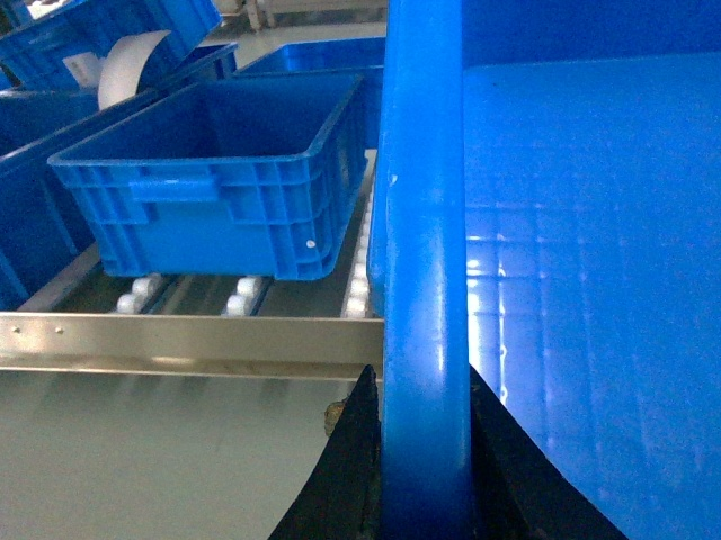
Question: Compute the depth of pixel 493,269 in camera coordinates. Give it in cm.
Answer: 24.0 centimeters

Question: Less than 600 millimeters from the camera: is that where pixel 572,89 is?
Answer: yep

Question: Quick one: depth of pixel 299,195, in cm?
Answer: 49.6 centimeters

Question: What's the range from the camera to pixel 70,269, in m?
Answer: 0.650 meters

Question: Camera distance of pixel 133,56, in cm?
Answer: 80.1 centimeters

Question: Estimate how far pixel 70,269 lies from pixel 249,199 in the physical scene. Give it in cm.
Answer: 33.9 centimeters

